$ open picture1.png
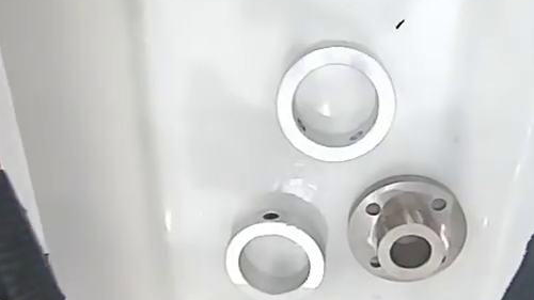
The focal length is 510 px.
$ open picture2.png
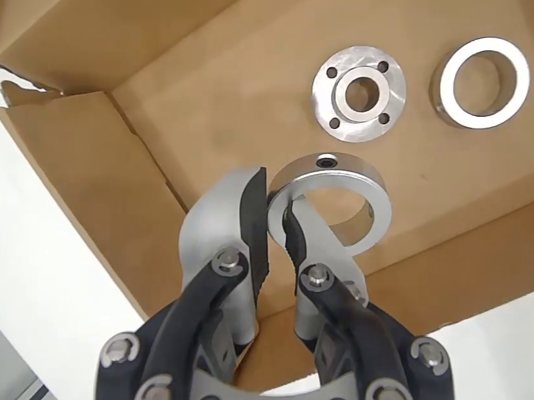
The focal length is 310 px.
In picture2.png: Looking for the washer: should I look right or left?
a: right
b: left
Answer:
a
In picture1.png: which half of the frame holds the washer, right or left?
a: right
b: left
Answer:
a
